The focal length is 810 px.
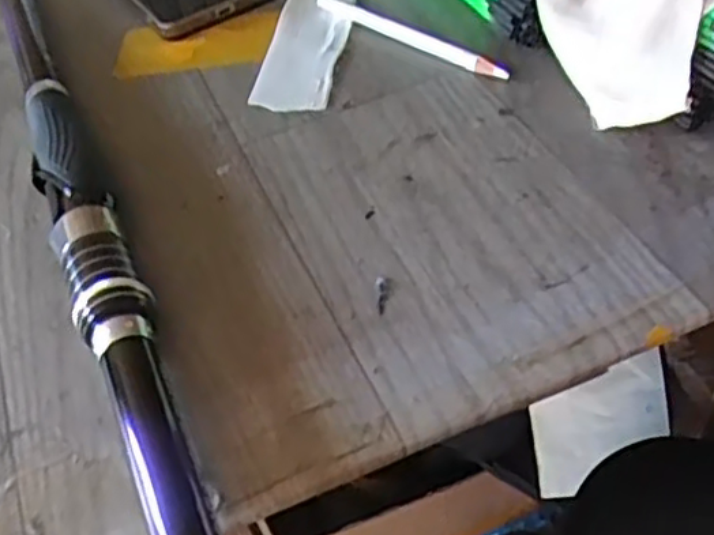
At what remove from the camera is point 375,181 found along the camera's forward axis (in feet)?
1.180

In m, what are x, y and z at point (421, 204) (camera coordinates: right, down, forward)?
(0.027, -0.026, 0.343)

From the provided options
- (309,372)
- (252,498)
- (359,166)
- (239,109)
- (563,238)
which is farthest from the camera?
(239,109)

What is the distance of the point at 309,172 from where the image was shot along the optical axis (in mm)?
367

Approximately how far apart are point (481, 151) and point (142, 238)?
152 millimetres

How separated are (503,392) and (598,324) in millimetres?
45

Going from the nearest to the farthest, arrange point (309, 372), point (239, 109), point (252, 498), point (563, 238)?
point (252, 498)
point (309, 372)
point (563, 238)
point (239, 109)

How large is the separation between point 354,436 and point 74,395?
105 millimetres

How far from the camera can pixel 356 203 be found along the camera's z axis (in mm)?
348

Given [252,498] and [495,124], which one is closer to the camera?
[252,498]

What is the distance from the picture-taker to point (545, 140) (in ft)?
1.191

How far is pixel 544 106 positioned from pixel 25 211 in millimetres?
242

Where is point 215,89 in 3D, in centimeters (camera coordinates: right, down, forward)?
(-7.2, -9.1, 42.2)

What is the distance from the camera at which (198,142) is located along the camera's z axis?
1.283 feet

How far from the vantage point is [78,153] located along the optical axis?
36.1cm

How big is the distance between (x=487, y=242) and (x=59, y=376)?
0.171 meters

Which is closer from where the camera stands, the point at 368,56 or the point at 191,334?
the point at 191,334

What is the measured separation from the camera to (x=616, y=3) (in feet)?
1.233

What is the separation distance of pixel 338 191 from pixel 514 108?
0.310ft

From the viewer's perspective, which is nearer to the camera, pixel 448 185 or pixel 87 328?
pixel 87 328

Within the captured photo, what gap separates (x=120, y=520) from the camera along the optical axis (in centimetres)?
25.5

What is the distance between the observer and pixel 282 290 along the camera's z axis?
1.046 feet

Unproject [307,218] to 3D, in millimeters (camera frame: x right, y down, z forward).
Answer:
(-21, -21, 346)
